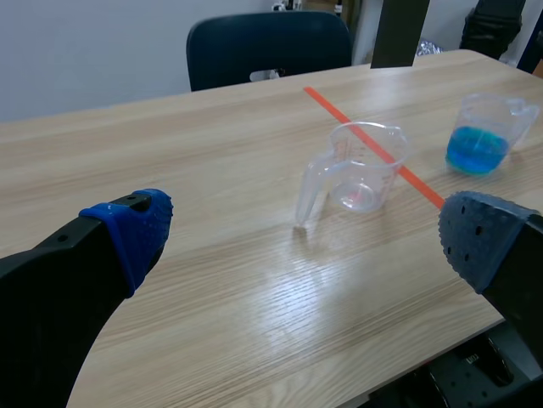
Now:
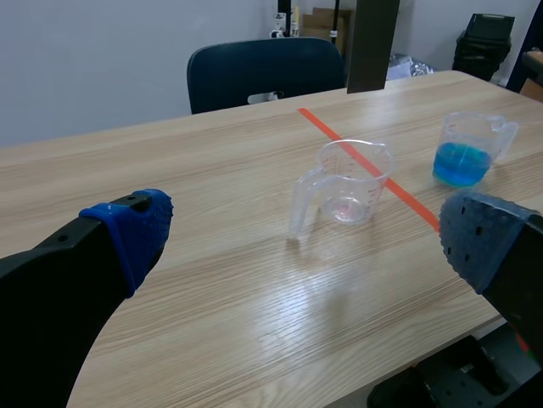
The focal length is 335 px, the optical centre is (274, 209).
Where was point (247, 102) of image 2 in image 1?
[249, 79]
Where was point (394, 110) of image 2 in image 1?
[404, 90]
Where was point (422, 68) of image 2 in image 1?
[428, 47]
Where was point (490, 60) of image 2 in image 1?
[499, 40]
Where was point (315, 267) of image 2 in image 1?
[323, 257]
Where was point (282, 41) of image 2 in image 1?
[287, 14]
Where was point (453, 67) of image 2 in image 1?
[461, 46]
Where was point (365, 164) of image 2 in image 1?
[377, 149]
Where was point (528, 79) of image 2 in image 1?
[541, 60]
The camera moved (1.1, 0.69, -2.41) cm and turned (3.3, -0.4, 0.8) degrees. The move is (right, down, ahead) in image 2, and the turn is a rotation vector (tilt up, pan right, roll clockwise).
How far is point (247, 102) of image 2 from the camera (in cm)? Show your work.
In image 1: (249, 79)
Lens distortion: small
Without the rotation = (249, 79) rotated by (-3.3, 0.4, -0.8) degrees = (250, 101)
Disparity in x = 250 - 247 = 3 px, too small to triangulate
Depth ≈ 90.8 cm
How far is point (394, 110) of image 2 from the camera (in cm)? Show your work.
In image 1: (404, 90)
Lens distortion: small
Without the rotation = (404, 90) rotated by (-3.3, 0.4, -0.8) degrees = (403, 109)
Disparity in x = 403 - 394 = 9 px, too small to triangulate
Depth ≈ 72.8 cm
